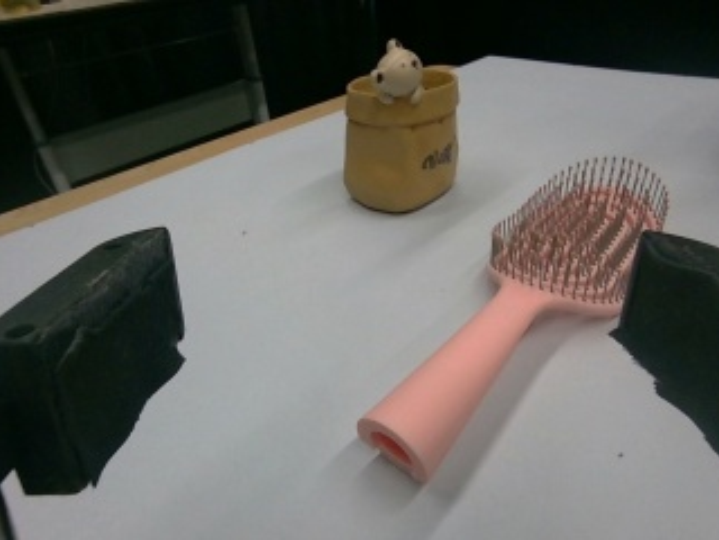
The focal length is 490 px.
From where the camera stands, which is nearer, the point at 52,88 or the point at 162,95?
the point at 52,88

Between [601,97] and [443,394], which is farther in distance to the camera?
[601,97]

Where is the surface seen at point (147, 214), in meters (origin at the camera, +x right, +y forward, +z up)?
(-0.161, 0.371, 0.042)

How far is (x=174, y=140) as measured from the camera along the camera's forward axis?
69.27 inches

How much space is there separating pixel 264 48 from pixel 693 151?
1.715 metres

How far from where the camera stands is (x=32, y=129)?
140.4cm

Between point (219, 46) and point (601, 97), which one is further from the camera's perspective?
point (219, 46)

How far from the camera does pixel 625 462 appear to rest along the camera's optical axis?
6.84 inches

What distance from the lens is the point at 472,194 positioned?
35.4 cm

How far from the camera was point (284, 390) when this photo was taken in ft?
0.708

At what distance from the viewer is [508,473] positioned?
0.174m

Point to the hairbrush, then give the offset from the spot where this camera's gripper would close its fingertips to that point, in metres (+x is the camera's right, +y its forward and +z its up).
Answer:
(531, 304), offset (0.065, 0.104, -0.013)

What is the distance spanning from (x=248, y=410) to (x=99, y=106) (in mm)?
1716

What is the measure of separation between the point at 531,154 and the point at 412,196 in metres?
0.142

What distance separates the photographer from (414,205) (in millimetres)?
333

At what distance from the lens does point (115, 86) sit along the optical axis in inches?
63.55

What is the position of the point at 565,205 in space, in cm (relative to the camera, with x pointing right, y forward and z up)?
(11.6, 27.3, 3.6)

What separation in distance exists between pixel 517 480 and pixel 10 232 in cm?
42.4
